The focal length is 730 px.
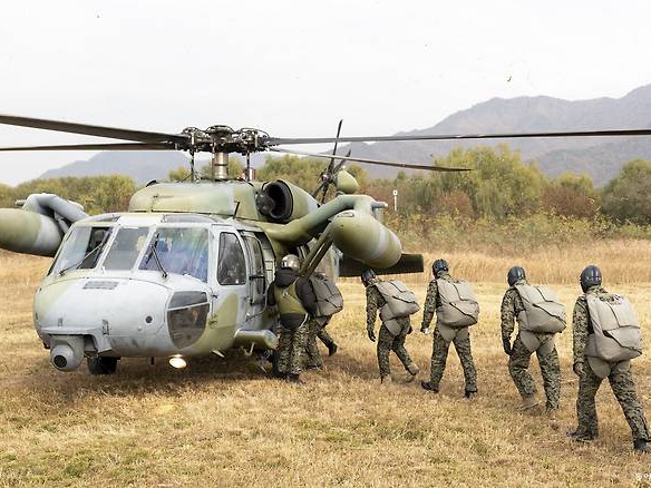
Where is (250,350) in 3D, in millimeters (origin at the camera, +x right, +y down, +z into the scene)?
(-912, 1290, 8880)

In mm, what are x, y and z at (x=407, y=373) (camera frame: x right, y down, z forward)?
(1056, 1676, 9503)

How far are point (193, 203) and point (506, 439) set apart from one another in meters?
4.58

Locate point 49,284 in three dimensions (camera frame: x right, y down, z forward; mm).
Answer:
(-2793, 412, 7372)

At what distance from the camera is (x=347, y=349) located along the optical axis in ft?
37.2

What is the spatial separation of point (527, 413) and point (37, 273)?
60.9 feet

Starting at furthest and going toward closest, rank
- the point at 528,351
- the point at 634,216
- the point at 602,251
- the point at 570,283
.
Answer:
the point at 634,216
the point at 602,251
the point at 570,283
the point at 528,351

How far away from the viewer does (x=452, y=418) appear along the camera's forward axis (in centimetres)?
702

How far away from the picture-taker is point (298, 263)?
30.2ft

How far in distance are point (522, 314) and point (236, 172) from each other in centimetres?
3332

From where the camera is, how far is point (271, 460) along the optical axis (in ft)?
18.6

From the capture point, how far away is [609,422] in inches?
272

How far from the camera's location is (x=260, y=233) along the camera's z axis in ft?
31.0

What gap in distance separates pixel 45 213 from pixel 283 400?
4397 millimetres

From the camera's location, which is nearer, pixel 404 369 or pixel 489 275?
pixel 404 369

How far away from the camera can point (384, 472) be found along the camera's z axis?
5418mm

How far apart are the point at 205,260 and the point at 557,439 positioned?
3.92 metres

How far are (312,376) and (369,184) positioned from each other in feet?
157

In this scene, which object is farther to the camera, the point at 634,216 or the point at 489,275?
the point at 634,216

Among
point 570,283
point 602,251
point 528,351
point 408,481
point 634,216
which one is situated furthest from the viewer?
point 634,216

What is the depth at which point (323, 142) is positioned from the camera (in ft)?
29.4

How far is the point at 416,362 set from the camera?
10.3 metres

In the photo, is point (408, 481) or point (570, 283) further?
point (570, 283)
